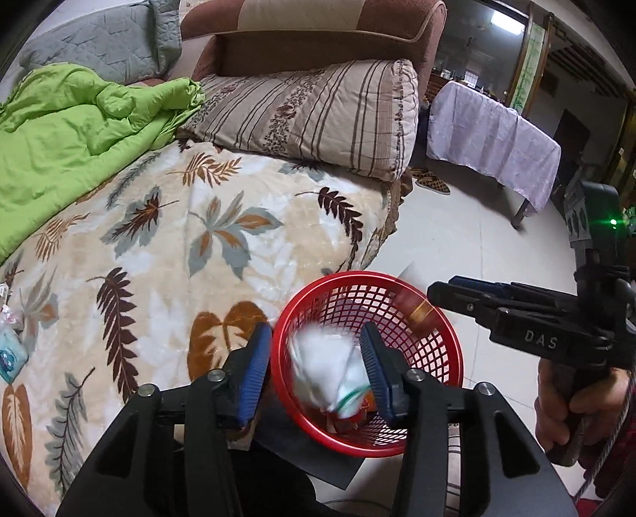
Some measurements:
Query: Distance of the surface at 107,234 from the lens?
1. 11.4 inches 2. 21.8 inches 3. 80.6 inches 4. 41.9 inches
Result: 1.
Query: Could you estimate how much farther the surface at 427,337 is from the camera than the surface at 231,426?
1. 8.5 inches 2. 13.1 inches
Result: 1.
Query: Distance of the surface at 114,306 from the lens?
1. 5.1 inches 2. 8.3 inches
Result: 2.
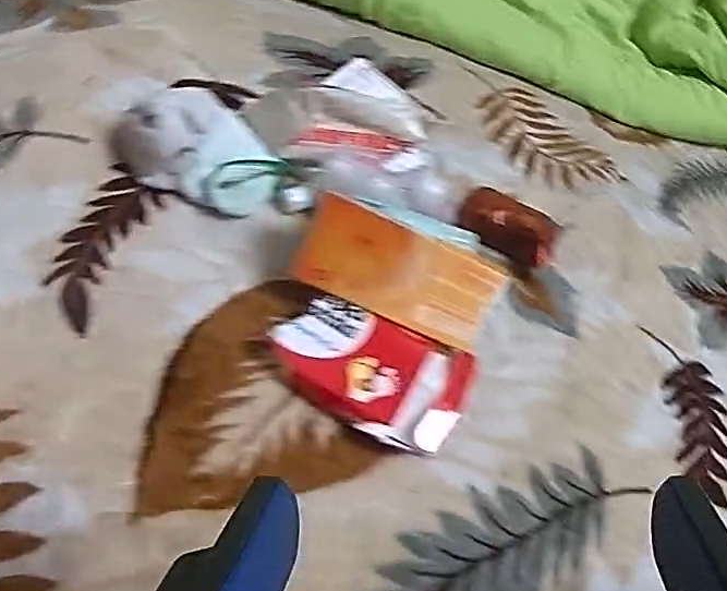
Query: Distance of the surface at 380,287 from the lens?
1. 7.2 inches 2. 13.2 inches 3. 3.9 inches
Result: 2.
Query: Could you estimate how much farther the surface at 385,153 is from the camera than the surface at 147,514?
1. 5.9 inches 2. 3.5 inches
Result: 1.
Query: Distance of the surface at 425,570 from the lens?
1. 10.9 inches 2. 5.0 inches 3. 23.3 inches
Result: 1.
